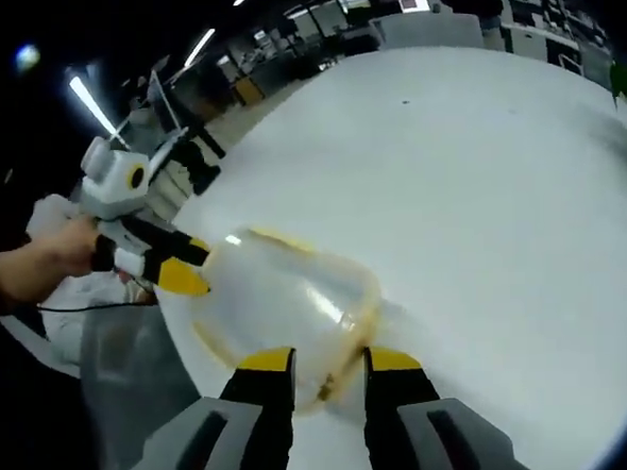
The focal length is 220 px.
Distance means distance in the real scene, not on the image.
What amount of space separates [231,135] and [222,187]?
354.6cm

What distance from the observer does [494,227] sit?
0.173 metres

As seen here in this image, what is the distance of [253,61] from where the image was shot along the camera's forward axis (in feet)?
12.786

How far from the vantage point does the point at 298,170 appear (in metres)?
0.379

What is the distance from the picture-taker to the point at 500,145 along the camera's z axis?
216 mm

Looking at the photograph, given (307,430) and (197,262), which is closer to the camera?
(307,430)

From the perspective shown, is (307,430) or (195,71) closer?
(307,430)

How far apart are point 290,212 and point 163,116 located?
71.2cm

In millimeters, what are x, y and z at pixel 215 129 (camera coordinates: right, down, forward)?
(-2241, -2391, 4347)

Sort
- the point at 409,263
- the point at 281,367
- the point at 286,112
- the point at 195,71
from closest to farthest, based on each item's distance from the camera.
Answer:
1. the point at 281,367
2. the point at 409,263
3. the point at 286,112
4. the point at 195,71

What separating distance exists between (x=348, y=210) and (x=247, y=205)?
203 mm

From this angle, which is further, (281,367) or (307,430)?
(307,430)

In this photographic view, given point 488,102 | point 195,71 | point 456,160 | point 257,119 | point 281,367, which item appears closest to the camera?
point 281,367

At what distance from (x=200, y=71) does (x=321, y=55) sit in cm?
276.6

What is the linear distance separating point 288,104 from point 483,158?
25.92 inches

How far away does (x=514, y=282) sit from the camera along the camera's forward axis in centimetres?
13.7

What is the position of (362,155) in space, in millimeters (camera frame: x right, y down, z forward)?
(74, -122, 324)

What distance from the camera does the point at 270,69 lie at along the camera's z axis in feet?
12.630

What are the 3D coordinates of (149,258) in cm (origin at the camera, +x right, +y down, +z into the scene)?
(-14.7, 2.0, 16.2)

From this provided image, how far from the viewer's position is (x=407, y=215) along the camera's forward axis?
9.10 inches

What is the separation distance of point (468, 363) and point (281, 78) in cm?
537.7

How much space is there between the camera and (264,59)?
3.913 m

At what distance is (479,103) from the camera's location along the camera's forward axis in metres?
0.279
